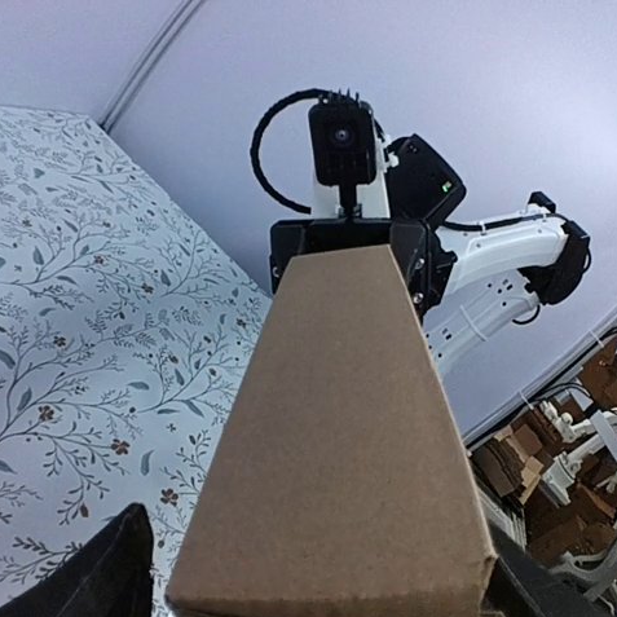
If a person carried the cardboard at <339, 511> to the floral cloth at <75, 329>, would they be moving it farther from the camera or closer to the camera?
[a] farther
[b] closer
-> [a] farther
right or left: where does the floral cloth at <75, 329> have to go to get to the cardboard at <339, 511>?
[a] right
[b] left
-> [a] right
